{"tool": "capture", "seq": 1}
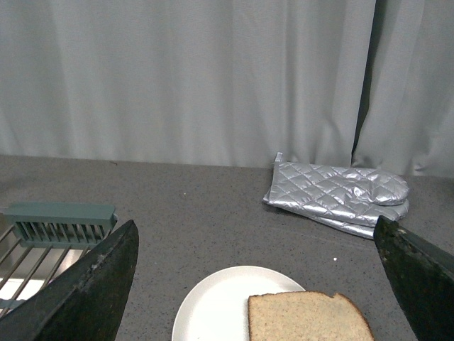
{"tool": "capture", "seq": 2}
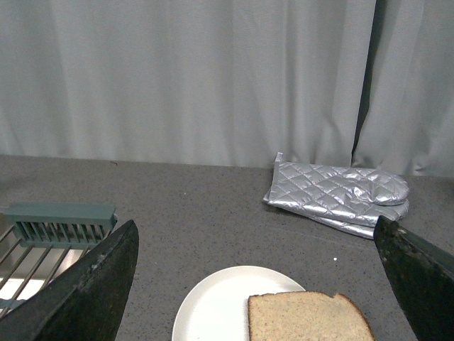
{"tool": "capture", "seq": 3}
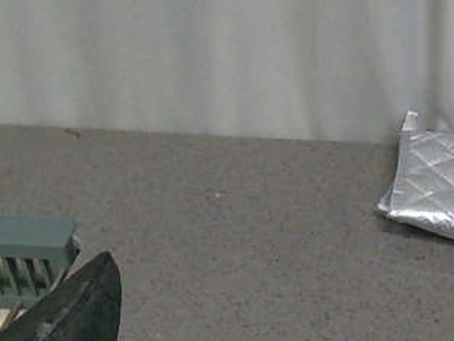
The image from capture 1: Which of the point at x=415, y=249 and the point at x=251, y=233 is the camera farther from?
Between the point at x=415, y=249 and the point at x=251, y=233, the one lying at greater depth is the point at x=251, y=233.
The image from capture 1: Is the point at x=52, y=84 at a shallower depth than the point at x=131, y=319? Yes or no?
No.
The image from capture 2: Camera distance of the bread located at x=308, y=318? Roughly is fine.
Along the camera's viewing axis, the bread located at x=308, y=318 is 334 millimetres out.
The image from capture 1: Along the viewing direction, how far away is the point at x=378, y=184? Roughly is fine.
From the lens, the point at x=378, y=184 is about 544 millimetres away.
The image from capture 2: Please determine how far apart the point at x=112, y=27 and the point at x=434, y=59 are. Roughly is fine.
In the real scene, the point at x=112, y=27 and the point at x=434, y=59 are separated by 608 millimetres, point to point.
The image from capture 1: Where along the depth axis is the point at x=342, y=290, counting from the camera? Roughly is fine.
The distance between the lens and the point at x=342, y=290 is 398 millimetres.
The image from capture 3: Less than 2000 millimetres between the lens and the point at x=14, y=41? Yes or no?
Yes.
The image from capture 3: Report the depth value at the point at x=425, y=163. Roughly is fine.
The point at x=425, y=163 appears at a camera distance of 542 millimetres.
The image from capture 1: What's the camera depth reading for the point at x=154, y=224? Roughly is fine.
The point at x=154, y=224 sits 493 millimetres from the camera.
